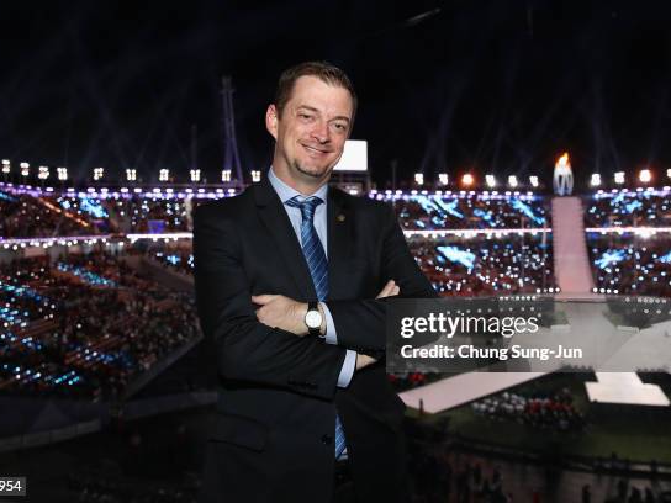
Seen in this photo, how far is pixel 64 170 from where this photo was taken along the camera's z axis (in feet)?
166

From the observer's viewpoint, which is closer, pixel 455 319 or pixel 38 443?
pixel 455 319

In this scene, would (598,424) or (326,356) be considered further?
(598,424)

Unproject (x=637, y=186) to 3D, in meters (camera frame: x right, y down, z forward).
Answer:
(29.85, -6.42, 57.84)

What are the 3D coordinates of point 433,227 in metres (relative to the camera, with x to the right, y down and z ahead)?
(9.38, -2.31, 55.34)

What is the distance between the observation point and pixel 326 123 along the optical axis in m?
2.31

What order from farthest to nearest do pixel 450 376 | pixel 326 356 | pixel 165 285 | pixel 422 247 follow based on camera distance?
pixel 422 247 > pixel 165 285 > pixel 450 376 > pixel 326 356

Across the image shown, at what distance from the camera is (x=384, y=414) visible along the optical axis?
2.34 metres

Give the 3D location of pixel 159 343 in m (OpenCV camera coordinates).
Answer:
(-6.42, 3.36, 20.80)

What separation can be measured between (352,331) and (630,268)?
4521cm

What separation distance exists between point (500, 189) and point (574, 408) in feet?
164

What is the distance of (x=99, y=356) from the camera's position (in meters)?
18.3

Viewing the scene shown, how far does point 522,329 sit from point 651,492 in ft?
26.3

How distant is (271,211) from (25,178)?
50668 millimetres

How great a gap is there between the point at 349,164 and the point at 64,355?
2737 cm

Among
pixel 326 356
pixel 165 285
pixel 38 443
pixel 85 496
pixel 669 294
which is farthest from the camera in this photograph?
pixel 165 285

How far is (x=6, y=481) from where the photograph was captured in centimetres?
403

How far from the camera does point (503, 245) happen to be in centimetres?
5431

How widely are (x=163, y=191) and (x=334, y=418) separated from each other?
53922 mm

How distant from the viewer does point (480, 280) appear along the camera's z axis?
37.8 m

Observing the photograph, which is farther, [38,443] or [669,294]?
[669,294]

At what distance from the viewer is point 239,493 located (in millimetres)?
2164

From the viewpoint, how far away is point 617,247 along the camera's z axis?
51591 mm
